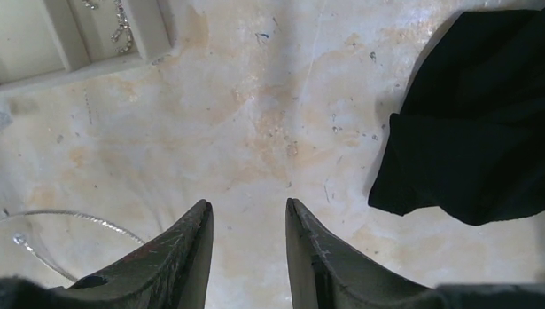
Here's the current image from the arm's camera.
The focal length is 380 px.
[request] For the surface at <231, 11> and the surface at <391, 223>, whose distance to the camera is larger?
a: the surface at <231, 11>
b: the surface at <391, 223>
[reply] b: the surface at <391, 223>
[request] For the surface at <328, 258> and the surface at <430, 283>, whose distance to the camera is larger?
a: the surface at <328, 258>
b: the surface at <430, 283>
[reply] b: the surface at <430, 283>
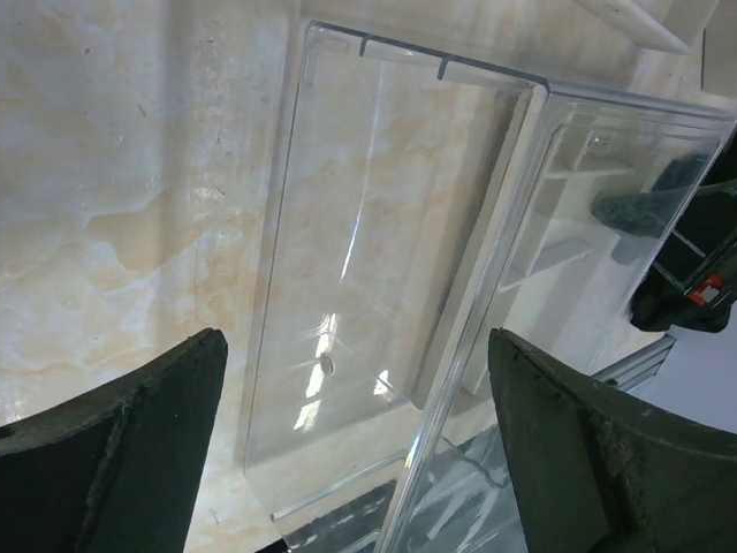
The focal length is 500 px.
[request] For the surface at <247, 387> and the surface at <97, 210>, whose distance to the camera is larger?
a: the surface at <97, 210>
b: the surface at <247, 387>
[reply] b: the surface at <247, 387>
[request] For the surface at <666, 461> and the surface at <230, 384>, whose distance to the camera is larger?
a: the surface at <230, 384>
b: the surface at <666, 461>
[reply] a: the surface at <230, 384>
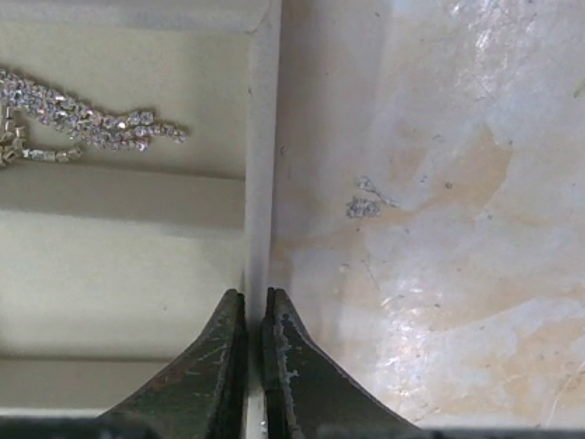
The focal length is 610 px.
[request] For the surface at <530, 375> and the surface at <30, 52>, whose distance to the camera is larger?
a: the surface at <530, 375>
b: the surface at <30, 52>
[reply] a: the surface at <530, 375>
